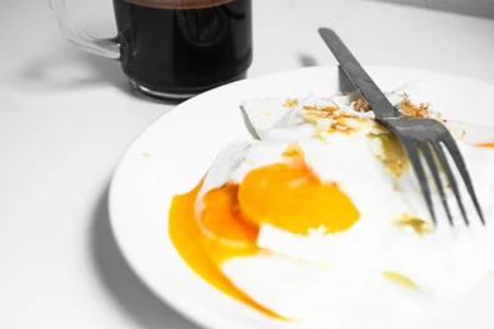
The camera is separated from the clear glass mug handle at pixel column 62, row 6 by 55 cm.
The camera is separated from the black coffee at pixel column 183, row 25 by 53 cm.
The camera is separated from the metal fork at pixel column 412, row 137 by 46 cm.
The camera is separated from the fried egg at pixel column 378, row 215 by 43 cm.
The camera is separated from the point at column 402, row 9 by 70 cm.
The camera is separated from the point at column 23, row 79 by 59 cm.
